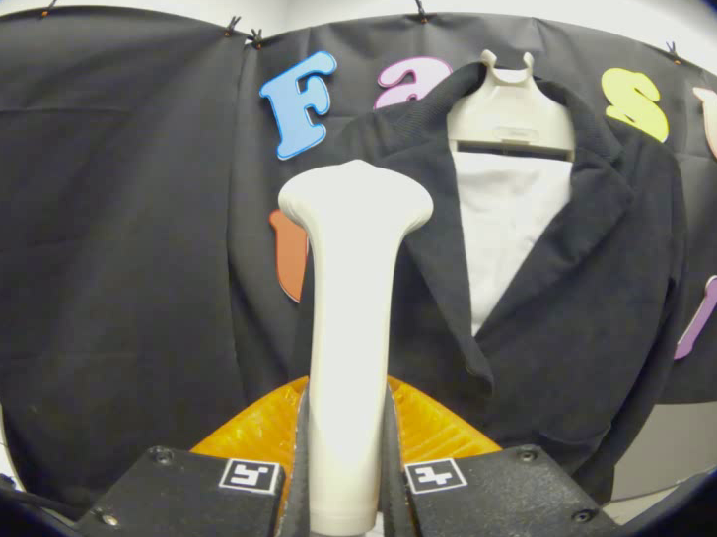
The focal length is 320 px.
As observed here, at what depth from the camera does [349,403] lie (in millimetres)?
108

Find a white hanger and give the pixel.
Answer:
(510, 115)

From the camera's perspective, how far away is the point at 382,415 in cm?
11.0

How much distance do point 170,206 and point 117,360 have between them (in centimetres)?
49.2

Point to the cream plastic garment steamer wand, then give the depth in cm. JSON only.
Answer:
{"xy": [350, 317], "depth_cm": 12.6}

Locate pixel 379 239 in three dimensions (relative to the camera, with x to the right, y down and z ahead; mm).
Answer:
(9, -15, 143)

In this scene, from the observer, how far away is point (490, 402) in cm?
25.0

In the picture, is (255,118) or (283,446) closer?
(283,446)

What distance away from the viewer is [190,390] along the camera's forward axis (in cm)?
83.4

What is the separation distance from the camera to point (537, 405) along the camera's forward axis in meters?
0.233

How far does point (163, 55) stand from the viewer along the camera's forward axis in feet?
1.583

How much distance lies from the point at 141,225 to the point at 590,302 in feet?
2.763

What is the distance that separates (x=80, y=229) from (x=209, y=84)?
551 millimetres

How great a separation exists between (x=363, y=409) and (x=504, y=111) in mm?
316

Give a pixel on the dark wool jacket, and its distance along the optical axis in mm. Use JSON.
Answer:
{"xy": [579, 288], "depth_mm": 223}

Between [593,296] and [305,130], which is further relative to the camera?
[305,130]

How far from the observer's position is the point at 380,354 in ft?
0.407

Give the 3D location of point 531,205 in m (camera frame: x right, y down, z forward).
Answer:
(0.156, -0.063, 0.251)

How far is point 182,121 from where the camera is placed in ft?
2.076
